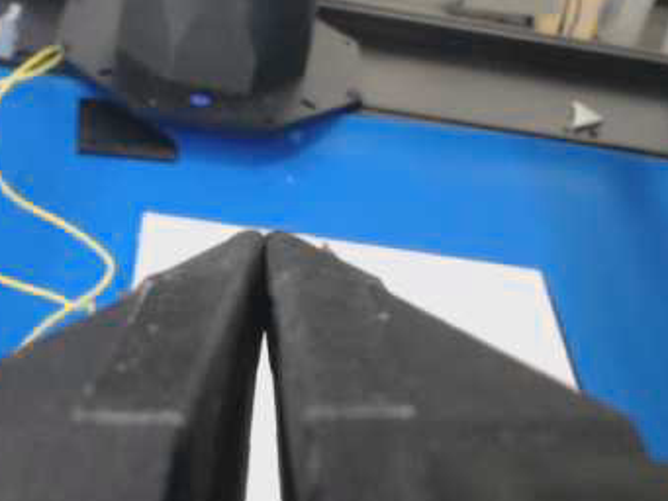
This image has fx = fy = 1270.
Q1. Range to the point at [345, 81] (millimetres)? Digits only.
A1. 818

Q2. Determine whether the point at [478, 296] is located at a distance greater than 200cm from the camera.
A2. No.

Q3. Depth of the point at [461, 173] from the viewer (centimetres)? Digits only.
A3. 78.5

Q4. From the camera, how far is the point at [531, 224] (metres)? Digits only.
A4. 0.749

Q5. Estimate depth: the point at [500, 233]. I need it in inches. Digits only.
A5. 28.8

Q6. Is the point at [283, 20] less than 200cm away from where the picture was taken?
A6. Yes.

